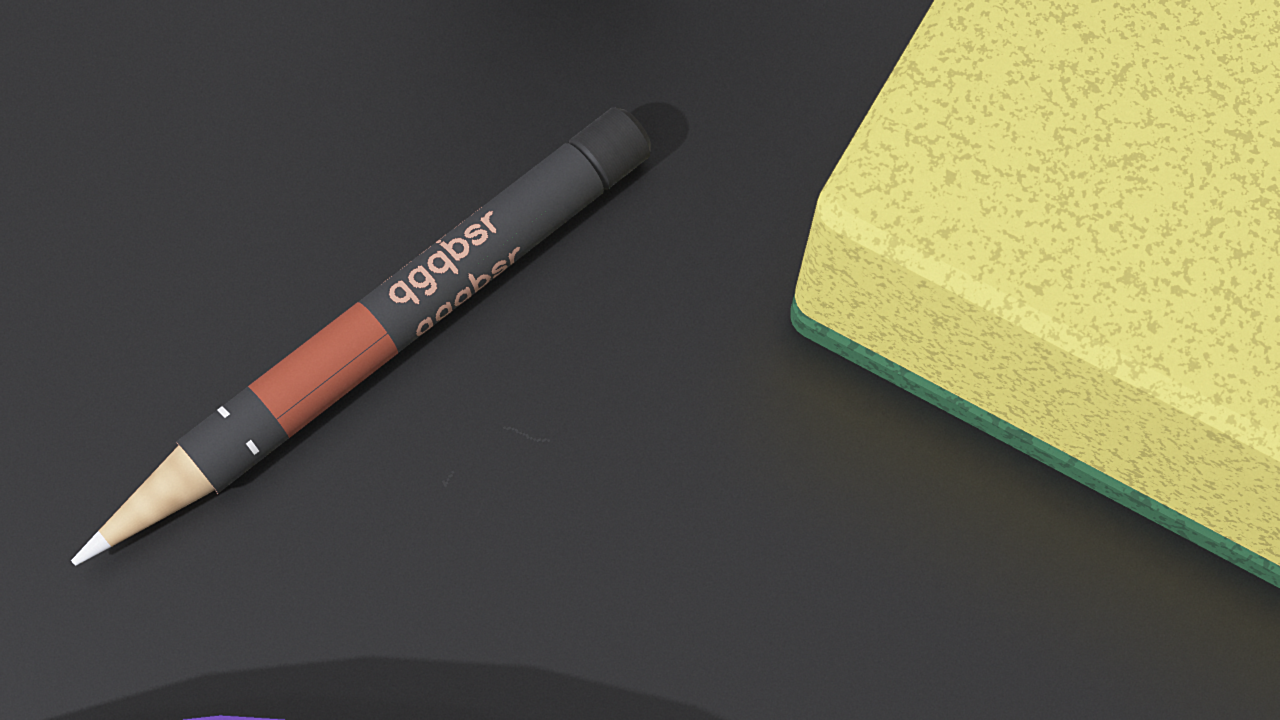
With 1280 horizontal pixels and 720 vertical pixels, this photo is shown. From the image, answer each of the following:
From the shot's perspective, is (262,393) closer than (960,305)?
No

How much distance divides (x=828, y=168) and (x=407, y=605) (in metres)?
0.085

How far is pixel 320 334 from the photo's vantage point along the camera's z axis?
0.244m

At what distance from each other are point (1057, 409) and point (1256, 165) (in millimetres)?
37

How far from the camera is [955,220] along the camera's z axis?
0.712 ft

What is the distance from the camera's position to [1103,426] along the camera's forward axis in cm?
22.6

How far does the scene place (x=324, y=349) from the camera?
242mm

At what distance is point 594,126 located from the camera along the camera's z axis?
0.254m

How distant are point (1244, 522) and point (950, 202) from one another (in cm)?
5.5

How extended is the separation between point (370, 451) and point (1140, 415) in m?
0.099

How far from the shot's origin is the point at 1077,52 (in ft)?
0.738

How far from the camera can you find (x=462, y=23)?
26.8cm

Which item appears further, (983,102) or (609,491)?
(609,491)

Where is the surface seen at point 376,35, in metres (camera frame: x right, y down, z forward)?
(-0.038, -0.047, 0.267)

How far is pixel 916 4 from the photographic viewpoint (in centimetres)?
27.1

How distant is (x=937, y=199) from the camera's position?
0.715 feet

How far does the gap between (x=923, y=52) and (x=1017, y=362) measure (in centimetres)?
3.9

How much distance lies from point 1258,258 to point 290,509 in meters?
0.125

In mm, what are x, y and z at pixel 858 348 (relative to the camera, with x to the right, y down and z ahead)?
(29, -2, 246)

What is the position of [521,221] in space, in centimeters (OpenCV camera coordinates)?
(-1.6, -1.9, 24.9)
